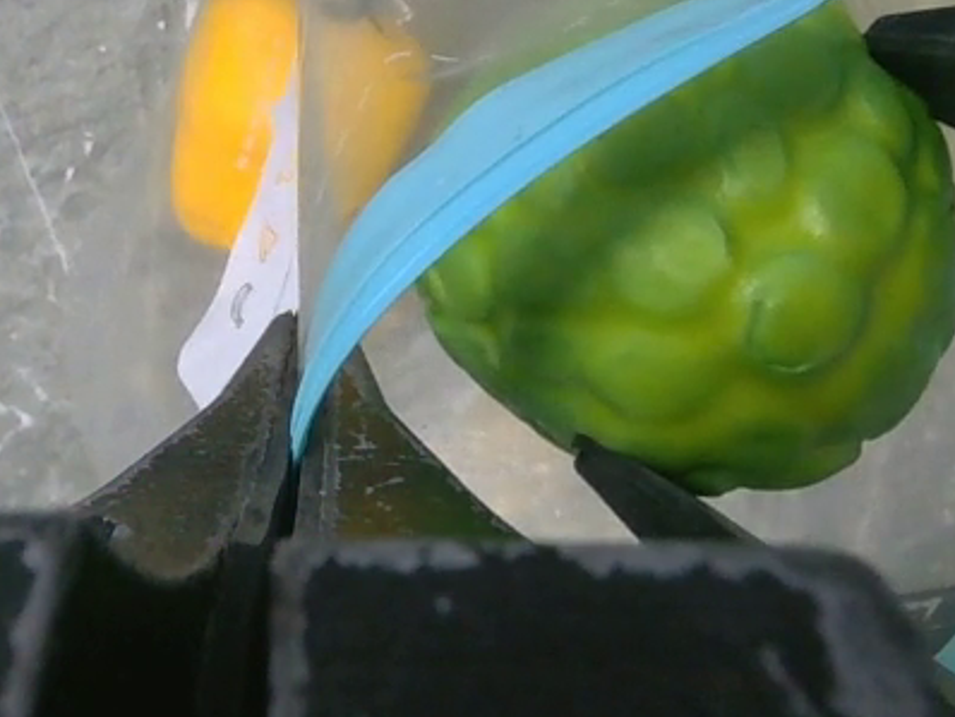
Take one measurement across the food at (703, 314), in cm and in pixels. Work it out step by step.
True size ~ 6.0 cm
Edges: (540, 430), (943, 145)
Size in the image = sqrt((943 - 540)**2 + (430 - 145)**2) = 494 px
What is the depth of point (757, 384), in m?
0.115
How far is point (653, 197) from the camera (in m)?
0.116
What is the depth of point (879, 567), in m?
0.342
